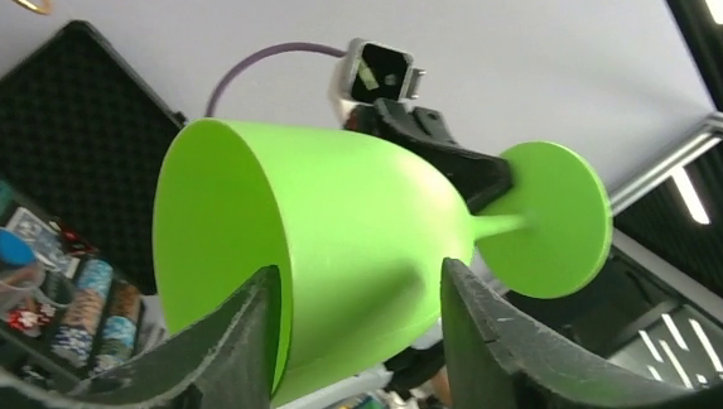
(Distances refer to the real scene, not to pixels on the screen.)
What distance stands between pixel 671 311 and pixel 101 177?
4.806m

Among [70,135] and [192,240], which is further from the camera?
[70,135]

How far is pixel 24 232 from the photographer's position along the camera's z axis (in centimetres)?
64.4

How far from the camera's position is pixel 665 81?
853 mm

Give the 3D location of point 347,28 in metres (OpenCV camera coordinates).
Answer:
(-0.019, -0.249, 0.767)

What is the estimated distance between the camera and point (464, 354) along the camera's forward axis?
0.109 metres

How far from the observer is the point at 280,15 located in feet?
2.463

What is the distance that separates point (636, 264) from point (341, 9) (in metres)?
4.660

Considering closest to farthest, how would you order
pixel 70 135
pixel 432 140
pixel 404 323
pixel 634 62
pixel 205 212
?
pixel 404 323 < pixel 205 212 < pixel 432 140 < pixel 70 135 < pixel 634 62

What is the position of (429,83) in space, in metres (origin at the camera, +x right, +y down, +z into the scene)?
(0.102, -0.180, 0.808)

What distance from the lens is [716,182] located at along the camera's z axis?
3275 mm

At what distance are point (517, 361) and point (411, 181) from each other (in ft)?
0.334

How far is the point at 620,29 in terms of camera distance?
0.817 metres

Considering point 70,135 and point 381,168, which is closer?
point 381,168

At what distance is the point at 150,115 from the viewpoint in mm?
708

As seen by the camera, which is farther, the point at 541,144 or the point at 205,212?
the point at 541,144

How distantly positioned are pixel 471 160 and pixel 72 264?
23.13 inches

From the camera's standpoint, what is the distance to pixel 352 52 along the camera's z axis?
1.219ft

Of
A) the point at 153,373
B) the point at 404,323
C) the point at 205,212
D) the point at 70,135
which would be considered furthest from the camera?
the point at 70,135

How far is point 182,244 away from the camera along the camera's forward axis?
0.683 feet

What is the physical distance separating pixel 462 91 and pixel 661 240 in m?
4.387

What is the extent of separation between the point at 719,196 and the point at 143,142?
3631 mm

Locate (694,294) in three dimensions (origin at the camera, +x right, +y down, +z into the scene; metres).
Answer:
(2.650, 0.717, 4.250)
